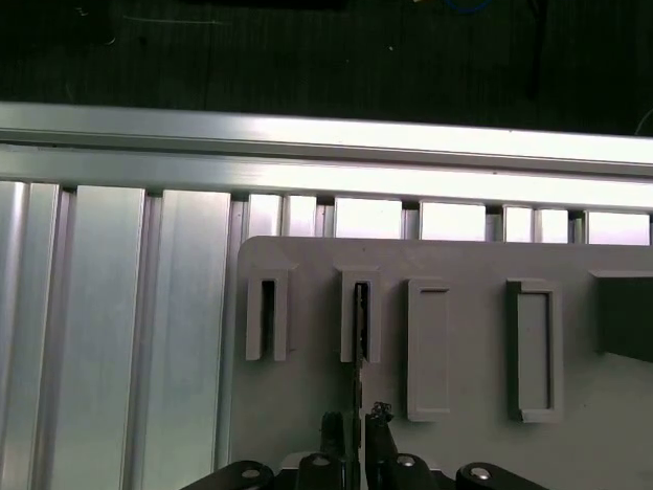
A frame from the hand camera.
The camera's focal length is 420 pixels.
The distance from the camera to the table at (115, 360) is 18 centimeters.
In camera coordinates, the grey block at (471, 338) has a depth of 18 centimeters.
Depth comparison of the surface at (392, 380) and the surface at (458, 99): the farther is the surface at (458, 99).
